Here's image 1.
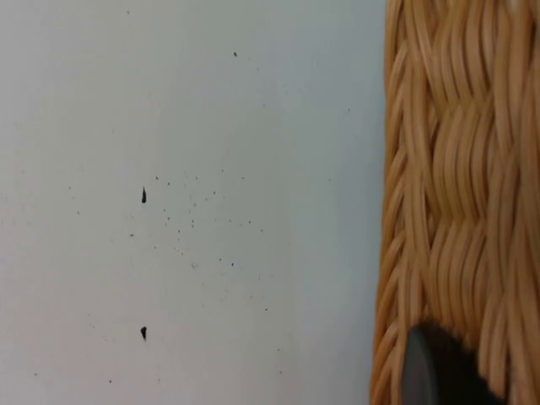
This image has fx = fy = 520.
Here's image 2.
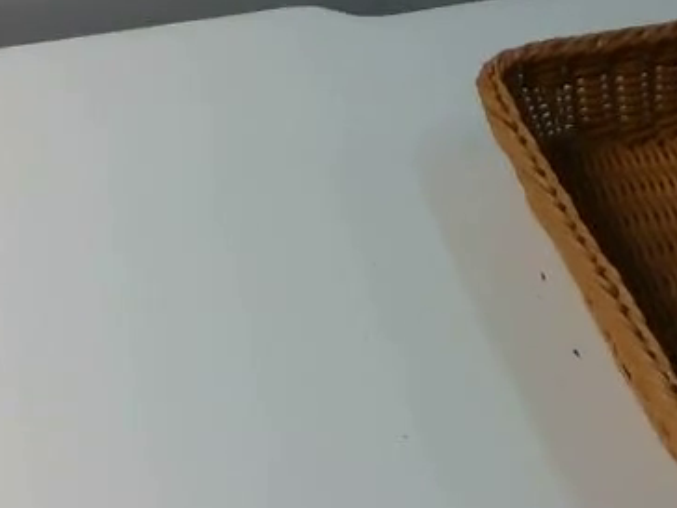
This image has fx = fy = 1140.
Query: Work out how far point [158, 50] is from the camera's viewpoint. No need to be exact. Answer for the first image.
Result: approximately 216 millimeters
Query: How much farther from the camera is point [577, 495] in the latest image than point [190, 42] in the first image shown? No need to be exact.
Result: 272 millimeters
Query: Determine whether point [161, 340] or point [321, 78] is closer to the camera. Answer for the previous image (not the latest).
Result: point [161, 340]
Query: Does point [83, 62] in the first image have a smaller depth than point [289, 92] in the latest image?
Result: yes
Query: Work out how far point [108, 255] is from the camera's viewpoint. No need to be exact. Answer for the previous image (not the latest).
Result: approximately 210 millimeters
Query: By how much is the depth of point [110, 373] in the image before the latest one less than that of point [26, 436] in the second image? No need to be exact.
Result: 312 millimeters
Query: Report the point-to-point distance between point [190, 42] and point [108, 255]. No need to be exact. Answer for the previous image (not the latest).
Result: approximately 95 millimeters
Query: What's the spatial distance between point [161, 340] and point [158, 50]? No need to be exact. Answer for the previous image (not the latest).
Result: approximately 121 millimeters
